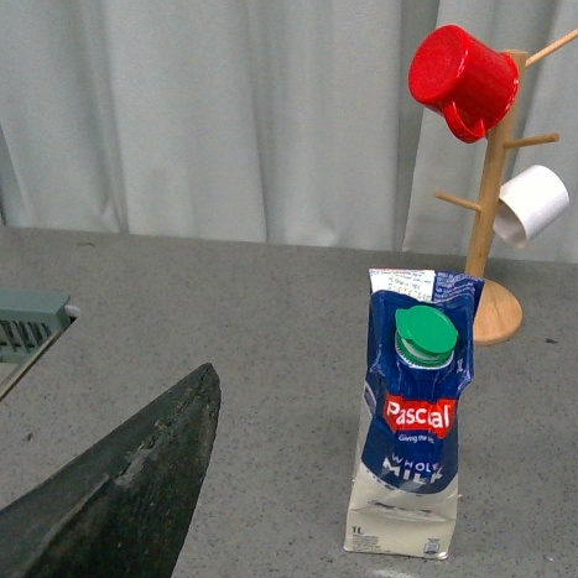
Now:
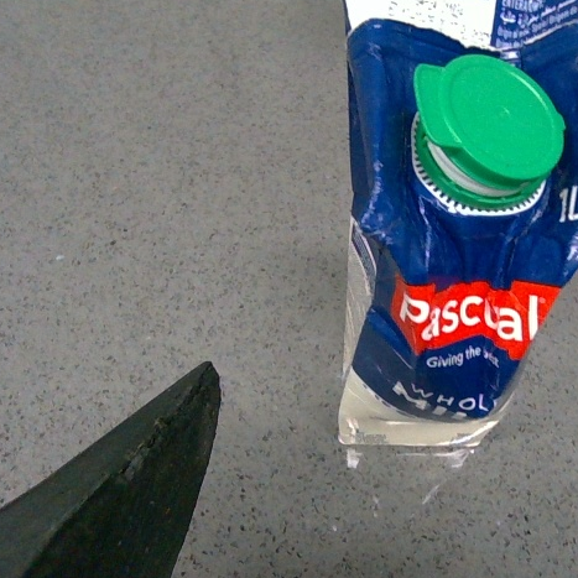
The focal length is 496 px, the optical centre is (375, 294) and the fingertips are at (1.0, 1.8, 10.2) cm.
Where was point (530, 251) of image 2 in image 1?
[444, 385]
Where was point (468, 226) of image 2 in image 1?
[418, 373]
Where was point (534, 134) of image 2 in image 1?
[443, 336]
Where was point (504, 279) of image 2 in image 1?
[434, 398]
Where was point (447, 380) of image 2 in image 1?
[409, 449]
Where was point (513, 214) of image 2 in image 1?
[437, 369]
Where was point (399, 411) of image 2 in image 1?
[386, 485]
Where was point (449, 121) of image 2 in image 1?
[408, 330]
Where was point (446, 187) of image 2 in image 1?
[408, 356]
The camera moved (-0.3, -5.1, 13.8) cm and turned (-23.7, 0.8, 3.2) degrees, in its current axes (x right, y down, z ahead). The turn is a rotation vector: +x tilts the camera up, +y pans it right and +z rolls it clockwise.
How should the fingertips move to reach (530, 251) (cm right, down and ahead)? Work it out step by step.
In image 1: (444, 385)
Lens distortion: small
With the camera's turn undone = (444, 385) rotated by (23.7, -0.8, -3.2) degrees = (437, 173)
Shift in x = 437 − 530 = -93 px
Pixels from centre = 437 − 375 = 62 px
Depth = (focal length × move right − pixels from centre × move ahead) / shift = (496 × (-0.3) − 62 × 13.8) / (-93) = (-148.8 − 855.6) / (-93) = -1004.4 / (-93) = 10.8 cm
Right of the camera = (x − centre x) × depth / focal length = (530 − 375) × 10.8 / 496 = 3.4 cm
Down from the camera = (y − centre y) × depth / focal length = (251 − 294) × 10.8 / 496 = -0.9 cm
From the fingertips = (right, down, depth) − fingertips = (3.4, -0.9, 10.8) − (1.0, 1.8, 10.2) = (2.4, -2.7, 0.6) cm
Between the fingers? no
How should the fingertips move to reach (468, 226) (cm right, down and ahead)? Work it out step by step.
In image 1: (418, 373)
Lens distortion: small
With the camera's turn undone = (418, 373) rotated by (23.7, -0.8, -3.2) degrees = (410, 162)
Shift in y = 162 − 226 = -64 px
Pixels from centre = 162 − 294 = -132 px
Depth = (focal length × move down − pixels from centre × move ahead) / shift = (496 × (-5.1) − (-132) × 13.8) / (-64) = (-2529.6 − (-1821.6)) / (-64) = -708 / (-64) = 11.1 cm
Right of the camera = (x − centre x) × depth / focal length = (468 − 375) × 11.1 / 496 = 2.1 cm
Down from the camera = (y − centre y) × depth / focal length = (226 − 294) × 11.1 / 496 = -1.5 cm
From the fingertips = (right, down, depth) − fingertips = (2.1, -1.5, 11.1) − (1.0, 1.8, 10.2) = (1.1, -3.3, 0.9) cm
Between the fingers? no
